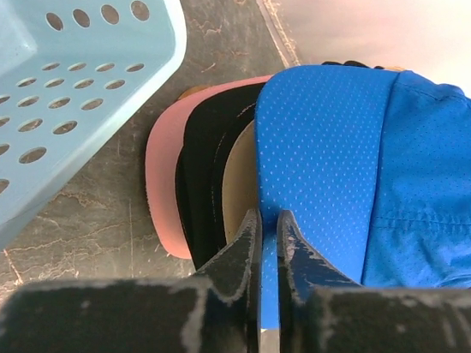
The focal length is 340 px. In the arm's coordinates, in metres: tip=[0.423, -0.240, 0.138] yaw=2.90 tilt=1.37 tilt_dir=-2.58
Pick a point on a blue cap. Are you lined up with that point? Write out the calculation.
Blue cap: at (403, 179)
Spot straight below the gripper: (48, 204)
Gap right in the image: about 0.072 m
Gap up in the image: about 0.010 m
Image right, in the arm's axes = (cos(yaw), sin(yaw)) = (cos(2.90), sin(2.90)) = (-0.971, 0.239)
Image up, in the arm's axes = (-sin(yaw), cos(yaw)) = (-0.239, -0.971)
Move = gap right * image right + gap up * image up = 0.072 * (-0.971, 0.239) + 0.010 * (-0.239, -0.971) = (-0.072, 0.007) m
Goal = tip + move = (0.423, -0.240) + (-0.072, 0.007) = (0.351, -0.233) m
Distance to move = sqrt((-0.072)^2 + 0.007^2) = 0.072 m
Lined up (within 0.02 m)? 0.072 >= 0.02, so no
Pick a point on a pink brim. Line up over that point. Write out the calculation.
Pink brim: at (158, 192)
Spot straight below the gripper: (48, 204)
Gap right in the image: about 0.073 m
Gap up in the image: about -0.003 m
Image right, in the arm's axes = (cos(yaw), sin(yaw)) = (cos(2.90), sin(2.90)) = (-0.971, 0.239)
Image up, in the arm's axes = (-sin(yaw), cos(yaw)) = (-0.239, -0.971)
Move = gap right * image right + gap up * image up = 0.073 * (-0.971, 0.239) + (-0.003) * (-0.239, -0.971) = (-0.070, 0.020) m
Goal = tip + move = (0.423, -0.240) + (-0.070, 0.020) = (0.353, -0.220) m
Distance to move = sqrt((-0.070)^2 + 0.020^2) = 0.073 m
Lined up to begin with (within 0.02 m)? 0.073 >= 0.02, so no
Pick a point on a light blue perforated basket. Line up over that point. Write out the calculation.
Light blue perforated basket: at (90, 40)
Spot straight below the gripper: (48, 204)
Gap right in the image: about -0.007 m, ignoring height (the point only appears right of the landing spot because of the viewpoint)
Gap up in the image: about 0.083 m
Image right, in the arm's axes = (cos(yaw), sin(yaw)) = (cos(2.90), sin(2.90)) = (-0.971, 0.239)
Image up, in the arm's axes = (-sin(yaw), cos(yaw)) = (-0.239, -0.971)
Move = gap right * image right + gap up * image up = -0.007 * (-0.971, 0.239) + 0.083 * (-0.239, -0.971) = (-0.013, -0.082) m
Goal = tip + move = (0.423, -0.240) + (-0.013, -0.082) = (0.410, -0.322) m
Distance to move = sqrt((-0.013)^2 + (-0.082)^2) = 0.083 m
Lined up to begin with (within 0.02 m)? 0.083 >= 0.02, so no
